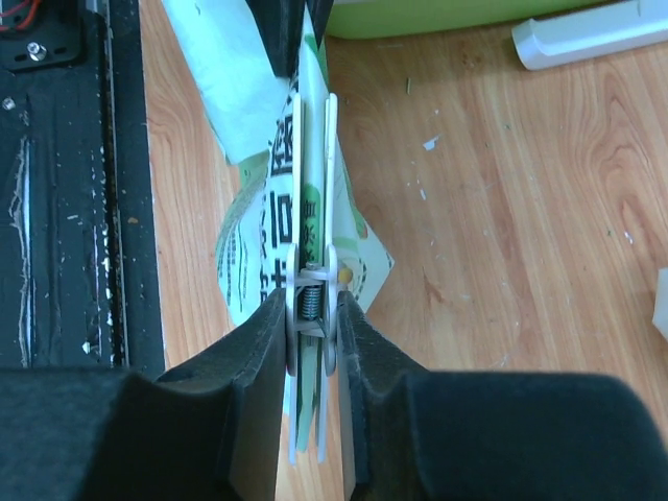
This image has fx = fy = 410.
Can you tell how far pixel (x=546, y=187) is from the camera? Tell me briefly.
About 30.6 cm from the camera.
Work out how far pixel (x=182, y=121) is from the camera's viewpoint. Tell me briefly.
Somewhere near 33.5 cm.
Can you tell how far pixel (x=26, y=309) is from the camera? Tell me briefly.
Approximately 30.8 cm.
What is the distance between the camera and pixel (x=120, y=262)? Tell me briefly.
Maybe 33.1 cm.
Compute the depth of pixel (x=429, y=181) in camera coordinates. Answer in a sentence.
I'd say 31.2 cm.
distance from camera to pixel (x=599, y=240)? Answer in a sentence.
The camera is 29.5 cm from pixel (x=599, y=240).
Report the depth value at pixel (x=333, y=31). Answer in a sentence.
The camera is 32.0 cm from pixel (x=333, y=31).
